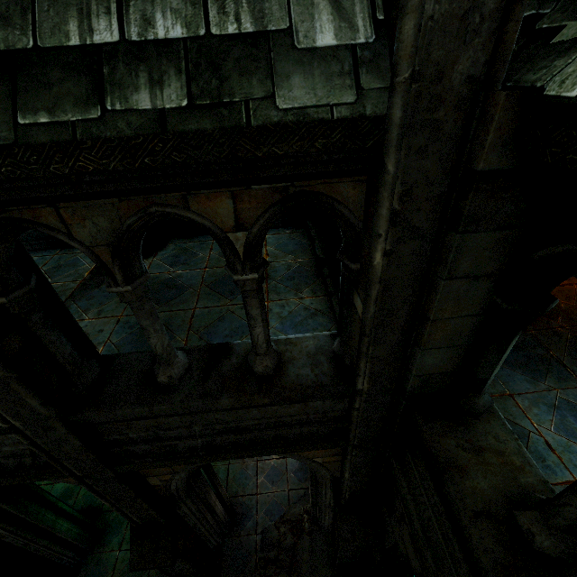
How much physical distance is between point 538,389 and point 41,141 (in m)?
5.27

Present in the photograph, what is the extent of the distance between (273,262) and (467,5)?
548 cm

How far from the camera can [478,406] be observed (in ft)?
8.08

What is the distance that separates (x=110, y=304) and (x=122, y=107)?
5.23 meters

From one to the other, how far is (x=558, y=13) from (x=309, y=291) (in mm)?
4559

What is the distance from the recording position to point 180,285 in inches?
238

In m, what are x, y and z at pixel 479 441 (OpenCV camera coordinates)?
(1.57, 1.26, 2.37)

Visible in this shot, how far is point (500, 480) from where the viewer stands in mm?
2146

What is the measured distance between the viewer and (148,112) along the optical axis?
1.36 m

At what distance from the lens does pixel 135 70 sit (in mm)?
1375

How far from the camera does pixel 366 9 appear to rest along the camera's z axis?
1.41 metres

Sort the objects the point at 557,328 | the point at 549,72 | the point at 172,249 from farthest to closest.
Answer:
the point at 172,249 > the point at 557,328 > the point at 549,72

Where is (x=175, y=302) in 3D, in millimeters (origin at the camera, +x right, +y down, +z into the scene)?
(-2192, 271, 5590)

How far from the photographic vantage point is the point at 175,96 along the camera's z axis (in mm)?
1367

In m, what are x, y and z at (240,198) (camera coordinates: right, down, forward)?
(-0.32, -0.59, 1.91)

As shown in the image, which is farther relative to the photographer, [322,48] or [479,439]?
[479,439]

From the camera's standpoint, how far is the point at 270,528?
688 centimetres

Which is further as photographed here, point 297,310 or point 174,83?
point 297,310

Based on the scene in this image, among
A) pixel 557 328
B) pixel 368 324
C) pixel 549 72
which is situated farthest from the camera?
pixel 557 328

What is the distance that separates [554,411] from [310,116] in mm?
4286

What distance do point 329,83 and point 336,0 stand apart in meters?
0.43

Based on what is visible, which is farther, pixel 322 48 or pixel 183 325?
pixel 183 325

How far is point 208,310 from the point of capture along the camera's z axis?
5336 mm
